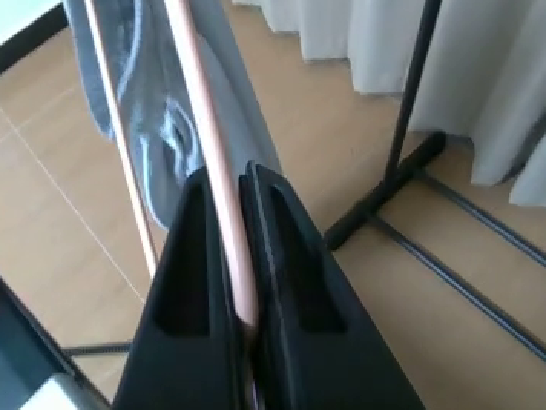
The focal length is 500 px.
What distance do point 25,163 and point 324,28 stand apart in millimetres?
888

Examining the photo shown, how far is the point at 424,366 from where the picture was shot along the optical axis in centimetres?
97.9

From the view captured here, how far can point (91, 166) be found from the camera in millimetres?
1294

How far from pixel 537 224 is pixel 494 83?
305mm

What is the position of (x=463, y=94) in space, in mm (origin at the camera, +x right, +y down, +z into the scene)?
(368, -218, 1039)

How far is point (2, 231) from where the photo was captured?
1246 millimetres

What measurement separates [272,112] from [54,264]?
2.240ft

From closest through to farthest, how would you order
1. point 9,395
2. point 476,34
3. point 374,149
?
point 9,395
point 476,34
point 374,149

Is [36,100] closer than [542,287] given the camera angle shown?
No

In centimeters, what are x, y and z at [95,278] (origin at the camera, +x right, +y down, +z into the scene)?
(-42.6, 17.7, 115.1)

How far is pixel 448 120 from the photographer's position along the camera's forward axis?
112.6cm

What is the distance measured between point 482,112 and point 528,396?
1.734 ft

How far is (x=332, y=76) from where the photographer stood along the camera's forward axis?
1333 mm

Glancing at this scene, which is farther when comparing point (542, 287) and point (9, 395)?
point (542, 287)

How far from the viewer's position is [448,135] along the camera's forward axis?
119.4cm

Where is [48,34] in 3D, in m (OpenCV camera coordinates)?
(-0.749, -0.571, 1.560)

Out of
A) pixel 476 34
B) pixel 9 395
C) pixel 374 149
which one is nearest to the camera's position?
pixel 9 395

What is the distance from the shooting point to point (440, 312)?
101.9cm

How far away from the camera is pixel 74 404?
14.46 inches

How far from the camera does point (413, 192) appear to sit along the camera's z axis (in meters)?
1.129

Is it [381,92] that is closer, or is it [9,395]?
[9,395]

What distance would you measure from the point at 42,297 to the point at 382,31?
990mm

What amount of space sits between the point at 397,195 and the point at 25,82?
1.162 metres
